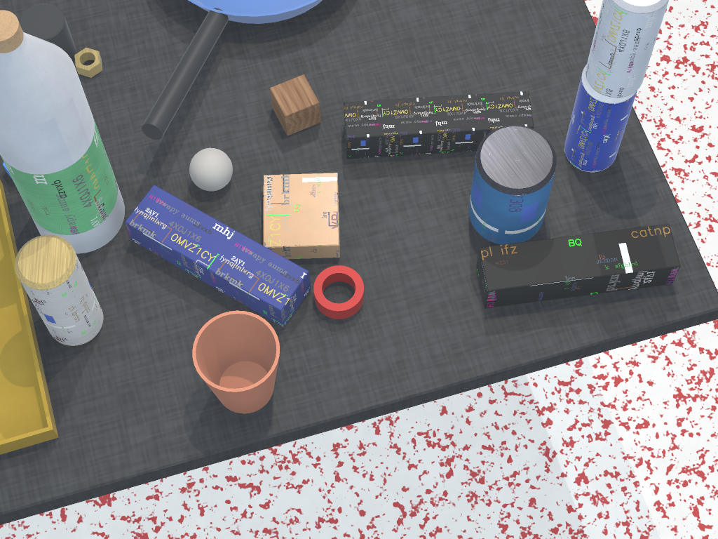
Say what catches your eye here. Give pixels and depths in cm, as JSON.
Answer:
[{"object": "can", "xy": [511, 184], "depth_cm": 118.8}]

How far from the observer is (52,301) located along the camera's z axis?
114.8 centimetres

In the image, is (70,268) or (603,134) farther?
(603,134)

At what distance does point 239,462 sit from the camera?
1.968 meters

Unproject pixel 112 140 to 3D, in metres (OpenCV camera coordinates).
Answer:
(-0.252, -0.132, 1.342)

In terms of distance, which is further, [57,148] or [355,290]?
[355,290]

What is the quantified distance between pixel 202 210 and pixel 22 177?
0.670 ft

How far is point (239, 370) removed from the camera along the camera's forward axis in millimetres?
1226

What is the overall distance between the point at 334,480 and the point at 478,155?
2.857ft

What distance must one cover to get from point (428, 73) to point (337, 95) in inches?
3.89

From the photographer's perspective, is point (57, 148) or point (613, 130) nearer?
point (57, 148)

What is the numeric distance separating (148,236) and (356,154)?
226 mm

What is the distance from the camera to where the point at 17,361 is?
4.049 feet

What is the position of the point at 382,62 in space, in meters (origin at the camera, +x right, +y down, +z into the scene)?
(0.025, -0.218, 1.380)

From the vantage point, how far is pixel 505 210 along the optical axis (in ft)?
3.991

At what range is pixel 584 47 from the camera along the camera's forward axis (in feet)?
4.542

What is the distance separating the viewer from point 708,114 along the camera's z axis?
7.292 feet

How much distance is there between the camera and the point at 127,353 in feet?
4.068
